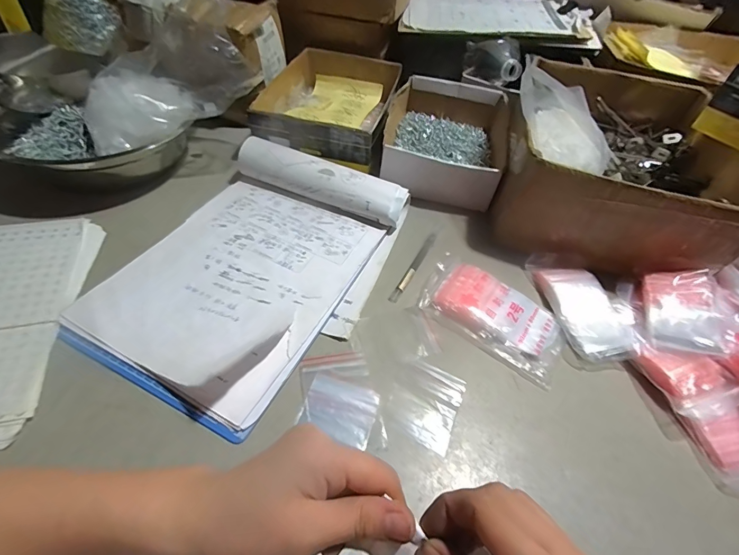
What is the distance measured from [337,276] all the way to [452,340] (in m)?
0.138

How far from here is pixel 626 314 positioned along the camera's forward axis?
0.408 metres

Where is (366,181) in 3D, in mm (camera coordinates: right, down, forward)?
(-3, -119, 467)

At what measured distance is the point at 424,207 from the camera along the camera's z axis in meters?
0.517

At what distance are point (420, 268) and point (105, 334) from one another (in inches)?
12.70

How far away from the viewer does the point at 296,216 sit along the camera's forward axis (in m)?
0.466

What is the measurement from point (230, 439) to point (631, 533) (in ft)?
1.026

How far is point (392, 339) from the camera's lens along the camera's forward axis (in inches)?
14.72

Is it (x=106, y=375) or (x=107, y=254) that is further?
(x=107, y=254)

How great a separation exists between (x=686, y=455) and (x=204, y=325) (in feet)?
1.458

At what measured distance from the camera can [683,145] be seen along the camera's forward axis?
559 mm

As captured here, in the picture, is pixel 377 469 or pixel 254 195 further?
pixel 254 195

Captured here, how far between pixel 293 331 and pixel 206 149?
358 millimetres

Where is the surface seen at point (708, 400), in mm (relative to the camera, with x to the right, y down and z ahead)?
(299, 108, 334)

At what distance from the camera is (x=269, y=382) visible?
1.083 feet

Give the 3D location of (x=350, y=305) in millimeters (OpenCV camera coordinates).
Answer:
(-19, 29, 394)

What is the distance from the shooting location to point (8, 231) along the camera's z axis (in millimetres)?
430

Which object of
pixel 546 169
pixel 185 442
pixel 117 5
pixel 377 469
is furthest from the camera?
pixel 117 5

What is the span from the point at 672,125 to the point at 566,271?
0.379 metres

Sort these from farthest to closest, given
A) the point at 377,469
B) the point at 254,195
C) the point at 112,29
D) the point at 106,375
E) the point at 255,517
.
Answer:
1. the point at 112,29
2. the point at 254,195
3. the point at 106,375
4. the point at 377,469
5. the point at 255,517

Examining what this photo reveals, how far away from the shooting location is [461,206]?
0.523 meters

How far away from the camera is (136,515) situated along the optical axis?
21.5cm

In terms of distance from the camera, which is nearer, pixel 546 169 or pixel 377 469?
pixel 377 469
